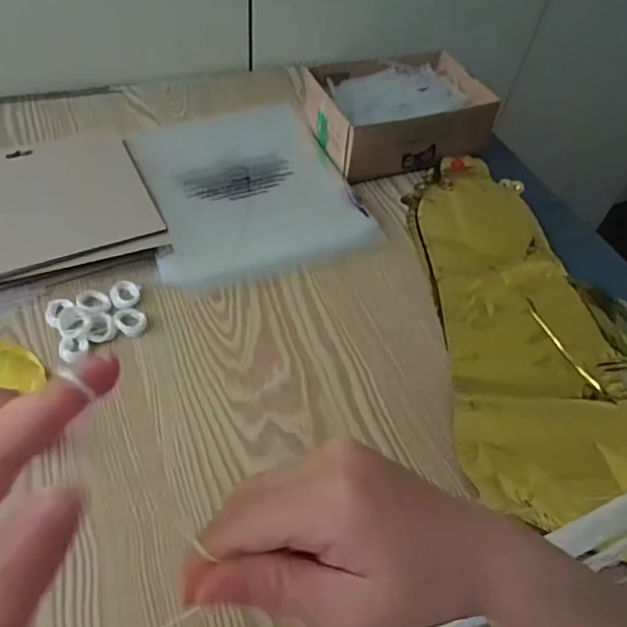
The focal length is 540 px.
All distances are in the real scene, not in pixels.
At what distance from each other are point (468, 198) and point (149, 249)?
336 mm

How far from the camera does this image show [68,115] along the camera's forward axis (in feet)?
2.054

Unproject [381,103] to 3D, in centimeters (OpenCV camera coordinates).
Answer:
(7.6, -23.5, 60.5)

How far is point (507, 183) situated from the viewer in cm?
59.6

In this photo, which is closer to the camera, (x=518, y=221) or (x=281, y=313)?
(x=281, y=313)

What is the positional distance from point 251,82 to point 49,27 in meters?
0.251

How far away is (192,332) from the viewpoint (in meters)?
0.455

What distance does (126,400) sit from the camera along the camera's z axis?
16.11 inches

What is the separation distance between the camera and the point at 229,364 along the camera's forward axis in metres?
0.440

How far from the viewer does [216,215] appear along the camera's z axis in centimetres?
53.4

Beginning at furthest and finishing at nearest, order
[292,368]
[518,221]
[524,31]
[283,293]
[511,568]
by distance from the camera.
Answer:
[524,31] > [518,221] > [283,293] > [292,368] > [511,568]

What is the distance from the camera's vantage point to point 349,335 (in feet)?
1.531

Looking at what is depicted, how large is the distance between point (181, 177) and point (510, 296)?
34.5 cm

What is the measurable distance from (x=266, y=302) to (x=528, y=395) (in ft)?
0.769

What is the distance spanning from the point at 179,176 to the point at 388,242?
225 millimetres

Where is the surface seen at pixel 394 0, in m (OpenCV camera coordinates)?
(0.141, -0.546, 0.944)

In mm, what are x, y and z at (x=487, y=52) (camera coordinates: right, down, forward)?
(297, -444, 925)

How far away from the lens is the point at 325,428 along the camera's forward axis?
411 millimetres

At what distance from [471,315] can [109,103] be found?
0.489 meters

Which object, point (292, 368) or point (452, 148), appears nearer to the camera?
point (292, 368)

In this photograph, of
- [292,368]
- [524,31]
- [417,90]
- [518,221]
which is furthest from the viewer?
[524,31]

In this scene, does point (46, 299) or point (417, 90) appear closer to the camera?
point (46, 299)

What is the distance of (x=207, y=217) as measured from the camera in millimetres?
529
